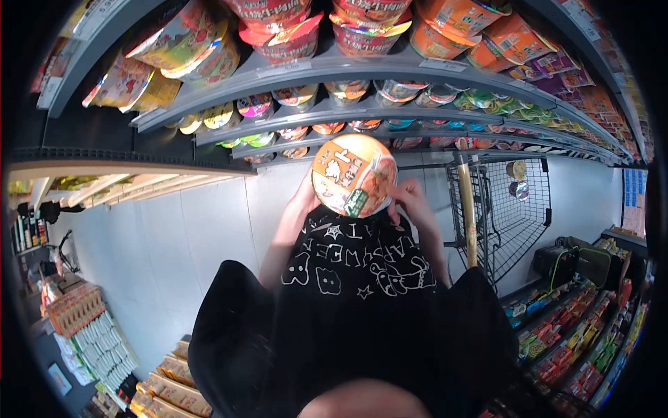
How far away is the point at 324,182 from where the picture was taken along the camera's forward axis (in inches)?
12.81

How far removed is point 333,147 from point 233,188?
1166mm

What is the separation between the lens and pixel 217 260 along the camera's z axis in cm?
131.7

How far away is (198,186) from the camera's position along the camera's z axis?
1244 millimetres

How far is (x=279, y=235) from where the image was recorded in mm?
404

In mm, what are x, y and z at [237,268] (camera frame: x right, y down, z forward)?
(-161, 94, 316)

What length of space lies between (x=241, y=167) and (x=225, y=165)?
20.4 cm

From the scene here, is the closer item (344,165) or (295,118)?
(344,165)

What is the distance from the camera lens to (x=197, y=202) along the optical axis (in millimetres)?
1269

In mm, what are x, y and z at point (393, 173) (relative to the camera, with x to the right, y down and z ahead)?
(91, -59, 328)

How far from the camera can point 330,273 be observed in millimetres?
264

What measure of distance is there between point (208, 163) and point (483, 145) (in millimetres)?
1564

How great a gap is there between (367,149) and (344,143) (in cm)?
3.7

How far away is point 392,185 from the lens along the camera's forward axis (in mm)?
327

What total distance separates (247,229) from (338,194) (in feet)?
3.792

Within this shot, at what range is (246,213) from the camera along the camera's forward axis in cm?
130.9

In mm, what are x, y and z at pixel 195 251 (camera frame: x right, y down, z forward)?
(-991, 288, 1260)

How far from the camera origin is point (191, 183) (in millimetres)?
1126

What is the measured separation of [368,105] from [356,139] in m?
0.348
